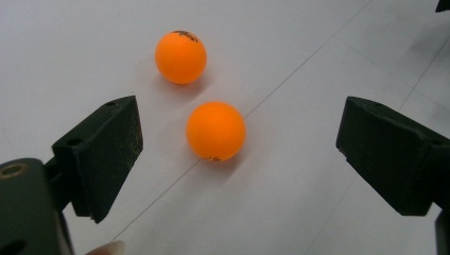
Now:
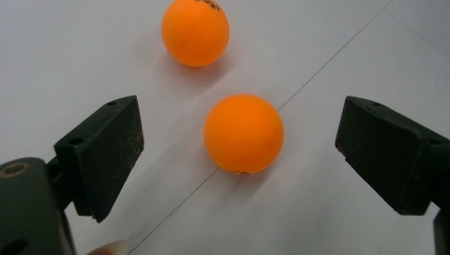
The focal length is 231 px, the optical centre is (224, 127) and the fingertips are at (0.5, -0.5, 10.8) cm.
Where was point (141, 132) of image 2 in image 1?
[140, 132]
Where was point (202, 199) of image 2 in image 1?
[184, 186]
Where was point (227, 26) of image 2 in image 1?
[204, 52]
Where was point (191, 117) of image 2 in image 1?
[178, 122]
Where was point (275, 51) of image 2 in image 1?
[245, 70]
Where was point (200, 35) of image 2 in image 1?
[183, 60]
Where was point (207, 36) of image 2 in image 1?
[189, 60]
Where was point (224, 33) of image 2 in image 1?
[202, 58]
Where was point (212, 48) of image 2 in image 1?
[194, 69]
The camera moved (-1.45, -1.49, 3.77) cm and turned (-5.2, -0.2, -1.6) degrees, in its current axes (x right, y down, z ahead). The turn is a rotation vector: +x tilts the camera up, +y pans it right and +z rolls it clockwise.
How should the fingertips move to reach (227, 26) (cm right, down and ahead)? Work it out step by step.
Match in image 1: (204, 52)
Lens distortion: small
Without the rotation = (204, 52) rotated by (5.2, 0.2, 1.6) degrees = (207, 28)
Shift in x = 207 - 227 = -20 px
Pixels from centre = 207 - 224 = -17 px
Depth = (focal length * move right - pixels from centre * move ahead) / shift = (231 * (-1.45) - (-17) * 3.77) / (-20) = (-334.95 - (-64.09)) / (-20) = -270.86 / (-20) = 13.5 cm
Right of the camera = (x - centre x) * depth / focal length = (227 - 224) * 13.5 / 231 = 0.2 cm
Down from the camera = (y - centre y) * depth / focal length = (26 - 127) * 13.5 / 231 = -5.9 cm
From the fingertips = (right, down, depth) - fingertips = (0.2, -5.9, 13.5) - (0.5, -0.5, 10.8) = (-0.3, -5.4, 2.7) cm
Would closing now pinch that exact spot? no
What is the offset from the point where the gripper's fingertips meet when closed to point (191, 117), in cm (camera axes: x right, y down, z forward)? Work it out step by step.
Match in image 1: (178, 122)
Lens distortion: small
Without the rotation = (178, 122) rotated by (5.2, 0.2, 1.6) degrees = (179, 100)
Shift in y = 100 - 117 = -17 px
Pixels from centre = 100 - 127 = -27 px
Depth = (focal length * move down - pixels from centre * move ahead) / shift = (231 * (-1.49) - (-27) * 3.77) / (-17) = (-344.19 - (-101.79)) / (-17) = -242.4 / (-17) = 14.3 cm
Right of the camera = (x - centre x) * depth / focal length = (191 - 224) * 14.3 / 231 = -2.0 cm
Down from the camera = (y - centre y) * depth / focal length = (117 - 127) * 14.3 / 231 = -0.6 cm
From the fingertips = (right, down, depth) - fingertips = (-2.0, -0.6, 14.3) - (0.5, -0.5, 10.8) = (-2.5, -0.1, 3.5) cm
Would closing now pinch that exact spot? no
